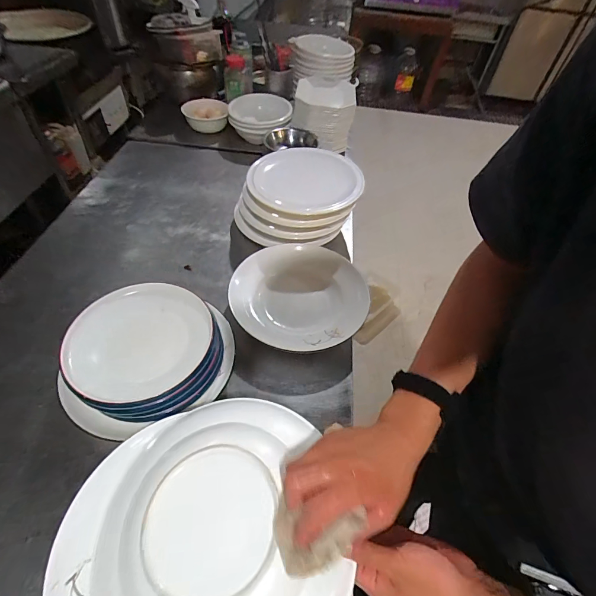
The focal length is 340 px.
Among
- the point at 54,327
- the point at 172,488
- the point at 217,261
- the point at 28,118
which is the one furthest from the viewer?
the point at 28,118

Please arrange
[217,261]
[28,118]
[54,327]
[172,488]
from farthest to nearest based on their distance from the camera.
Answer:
1. [28,118]
2. [217,261]
3. [54,327]
4. [172,488]

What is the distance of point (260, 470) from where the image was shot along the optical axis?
385 millimetres

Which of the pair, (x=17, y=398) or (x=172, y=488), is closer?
(x=172, y=488)

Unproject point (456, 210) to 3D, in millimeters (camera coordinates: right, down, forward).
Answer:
(962, -530, 2060)

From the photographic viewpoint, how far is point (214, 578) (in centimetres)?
32.6

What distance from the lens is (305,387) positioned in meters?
0.657

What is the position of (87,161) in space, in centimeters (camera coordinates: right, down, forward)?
(-128.9, -83.8, 208.3)

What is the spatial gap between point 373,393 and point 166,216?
1107 millimetres

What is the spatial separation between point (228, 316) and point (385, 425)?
1.531ft

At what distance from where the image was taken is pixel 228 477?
1.256ft

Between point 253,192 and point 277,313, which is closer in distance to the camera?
point 277,313

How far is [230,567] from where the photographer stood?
0.333 meters

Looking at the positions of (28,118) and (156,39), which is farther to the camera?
(28,118)

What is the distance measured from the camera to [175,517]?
14.23 inches

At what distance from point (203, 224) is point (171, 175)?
0.283 m

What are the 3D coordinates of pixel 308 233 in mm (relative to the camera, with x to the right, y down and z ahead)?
(26, -161, 849)

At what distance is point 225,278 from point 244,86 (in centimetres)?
94.0

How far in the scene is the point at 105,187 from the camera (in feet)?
3.368

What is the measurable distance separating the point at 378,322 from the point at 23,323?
1476 mm

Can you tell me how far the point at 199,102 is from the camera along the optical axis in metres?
1.248

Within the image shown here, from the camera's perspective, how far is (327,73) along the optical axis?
123.1 centimetres

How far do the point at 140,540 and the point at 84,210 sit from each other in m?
0.900
